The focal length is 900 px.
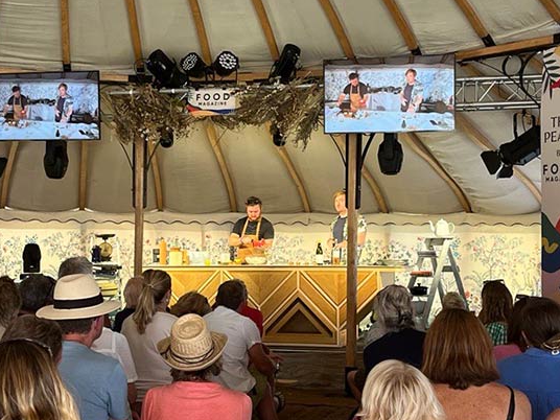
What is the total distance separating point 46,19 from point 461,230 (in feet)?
19.1

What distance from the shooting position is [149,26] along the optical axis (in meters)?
8.64

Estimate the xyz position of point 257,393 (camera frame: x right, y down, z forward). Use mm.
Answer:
(-138, 1125, 5527)

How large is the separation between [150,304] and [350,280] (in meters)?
3.89

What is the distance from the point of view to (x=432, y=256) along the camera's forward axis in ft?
35.4

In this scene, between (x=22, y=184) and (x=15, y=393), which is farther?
(x=22, y=184)

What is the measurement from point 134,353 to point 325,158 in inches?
268

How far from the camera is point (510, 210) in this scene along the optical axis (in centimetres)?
1131

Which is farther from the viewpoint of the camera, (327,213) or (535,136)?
(327,213)

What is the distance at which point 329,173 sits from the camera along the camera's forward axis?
11.6 meters

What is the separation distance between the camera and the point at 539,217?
36.4 feet

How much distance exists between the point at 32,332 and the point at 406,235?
9198 mm

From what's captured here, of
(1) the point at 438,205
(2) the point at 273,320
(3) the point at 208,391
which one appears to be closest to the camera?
(3) the point at 208,391

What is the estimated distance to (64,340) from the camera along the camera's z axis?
3.34 m

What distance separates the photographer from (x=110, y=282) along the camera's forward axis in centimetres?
1076

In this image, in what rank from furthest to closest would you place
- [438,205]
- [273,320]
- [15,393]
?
[438,205] → [273,320] → [15,393]

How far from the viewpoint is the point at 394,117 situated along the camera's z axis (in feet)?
26.2

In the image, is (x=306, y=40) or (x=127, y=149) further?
(x=127, y=149)

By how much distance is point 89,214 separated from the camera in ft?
40.0

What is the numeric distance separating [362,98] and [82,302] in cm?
496

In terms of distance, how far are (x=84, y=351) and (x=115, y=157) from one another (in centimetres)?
859

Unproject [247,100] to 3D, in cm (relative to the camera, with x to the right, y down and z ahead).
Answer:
(-32, -105, 869)

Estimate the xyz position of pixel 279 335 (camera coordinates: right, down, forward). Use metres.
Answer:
(-0.01, 1.33, 9.52)
